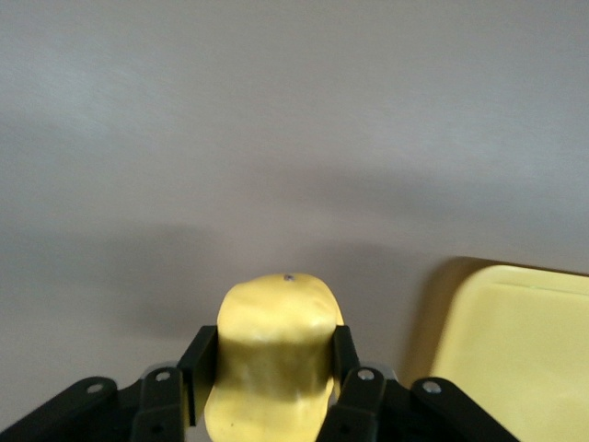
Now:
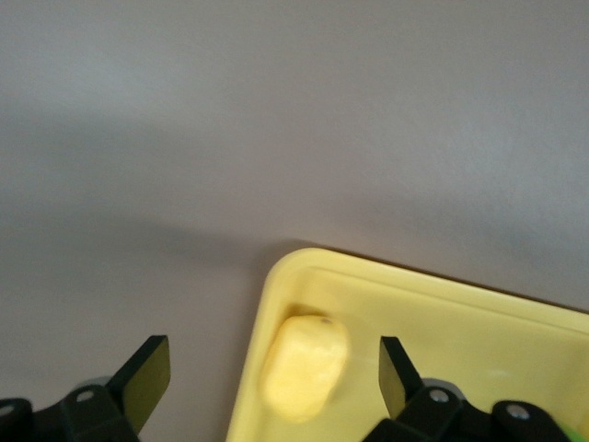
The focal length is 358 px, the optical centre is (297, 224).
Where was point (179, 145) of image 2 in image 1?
[332, 184]
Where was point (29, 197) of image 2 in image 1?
[166, 254]
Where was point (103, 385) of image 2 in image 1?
on the gripper
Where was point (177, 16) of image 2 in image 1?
[332, 51]
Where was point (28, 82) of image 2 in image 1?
[165, 130]
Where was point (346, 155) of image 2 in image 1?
[495, 180]
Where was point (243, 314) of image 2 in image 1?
[394, 344]
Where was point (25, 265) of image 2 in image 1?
[160, 327]
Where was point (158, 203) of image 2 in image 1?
[310, 245]
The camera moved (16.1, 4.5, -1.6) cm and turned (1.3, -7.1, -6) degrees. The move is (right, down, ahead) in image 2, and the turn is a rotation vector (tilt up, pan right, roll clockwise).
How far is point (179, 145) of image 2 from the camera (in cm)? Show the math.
In image 1: (332, 184)
Lens distortion: small
Corrected for the turn = (332, 184) rotated by (-1.3, 7.1, 6) degrees = (381, 198)
Parallax in x = 381 - 179 = 202 px
Pixels from centre = 381 - 297 = 84 px
Depth = (focal length · move right - pixels from centre · move ahead) / parallax = (358 · 16.1 - 84 · (-1.6)) / 202 = (5763.8 - (-134.4)) / 202 = 5898.2 / 202 = 29.2 cm
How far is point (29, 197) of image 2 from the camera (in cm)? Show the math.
In image 1: (166, 254)
Lens distortion: small
Corrected for the turn = (166, 254) rotated by (-1.3, 7.1, 6) degrees = (211, 250)
Parallax in x = 211 - 29 = 182 px
Pixels from centre = 211 - 297 = -86 px
Depth = (focal length · move right - pixels from centre · move ahead) / parallax = (358 · 16.1 - (-86) · (-1.6)) / 182 = (5763.8 - 137.6) / 182 = 5626.2 / 182 = 30.9 cm
